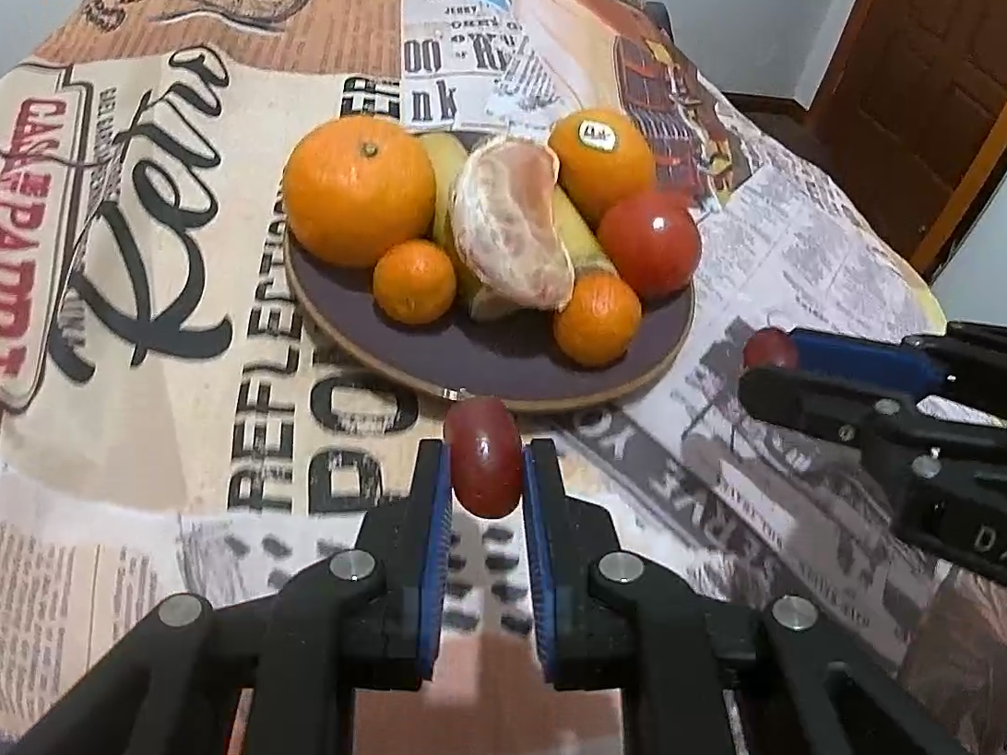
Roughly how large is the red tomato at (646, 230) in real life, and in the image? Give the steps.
True size ≈ 5.0 cm
Endpoints: (630, 194), (675, 293)
Size in the image = √((675 - 630)² + (293 - 194)²) = 109 px
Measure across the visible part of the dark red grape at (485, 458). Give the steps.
True size ≈ 2.8 cm
Endpoints: (477, 398), (495, 519)
Size in the image = √((495 - 477)² + (519 - 398)²) = 122 px
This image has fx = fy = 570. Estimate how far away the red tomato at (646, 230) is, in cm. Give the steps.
Distance = focal length × true size / size in the image = 570 × 5.0 / 109 = 26.1 cm
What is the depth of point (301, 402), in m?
0.203
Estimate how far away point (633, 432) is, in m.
0.218
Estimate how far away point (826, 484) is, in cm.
21.9
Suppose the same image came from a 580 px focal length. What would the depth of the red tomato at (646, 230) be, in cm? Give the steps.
Distance = focal length × true size / size in the image = 580 × 5.0 / 109 = 26.6 cm
